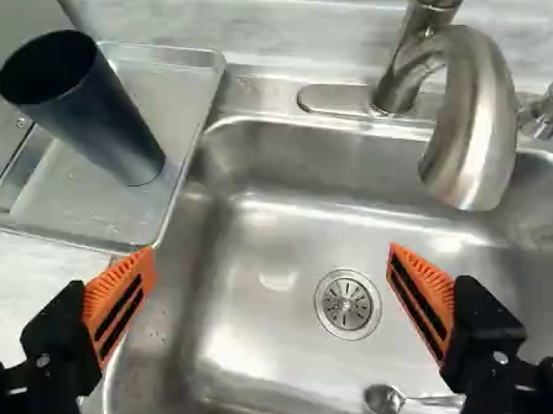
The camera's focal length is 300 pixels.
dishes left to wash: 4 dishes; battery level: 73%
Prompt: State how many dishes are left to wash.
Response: There are 4 dishes left to wash.

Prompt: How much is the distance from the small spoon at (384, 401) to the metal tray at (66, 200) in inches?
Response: 21.2 inches

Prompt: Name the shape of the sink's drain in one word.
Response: Round

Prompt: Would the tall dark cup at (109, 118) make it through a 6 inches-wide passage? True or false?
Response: True

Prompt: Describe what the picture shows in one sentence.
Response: A gripper with two orange-padded fingers is held over a stainless steel sink with a faucet, a spoon in the basin, and a tall dark cup on a metal tray beside it.

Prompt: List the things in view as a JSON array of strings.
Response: ["sink", "faucet", "drain", "spoon", "tall dark cup", "metal tray", "orange and black gripper fingers"]

